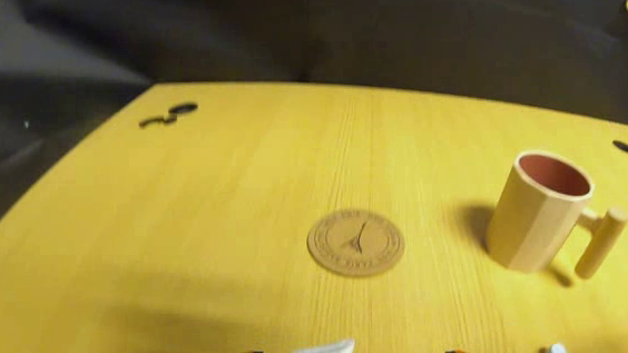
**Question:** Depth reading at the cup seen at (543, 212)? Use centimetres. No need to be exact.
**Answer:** Around 25 cm.

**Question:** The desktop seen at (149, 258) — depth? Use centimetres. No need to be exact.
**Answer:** Around 31 cm.

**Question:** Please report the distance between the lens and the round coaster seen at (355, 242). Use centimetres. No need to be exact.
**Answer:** Around 34 cm.

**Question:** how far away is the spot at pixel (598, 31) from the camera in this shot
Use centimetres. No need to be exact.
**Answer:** Around 45 cm.

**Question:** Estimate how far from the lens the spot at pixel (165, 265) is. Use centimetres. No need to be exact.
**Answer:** Around 31 cm.

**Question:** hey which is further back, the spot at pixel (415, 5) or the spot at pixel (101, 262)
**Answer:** The spot at pixel (415, 5).

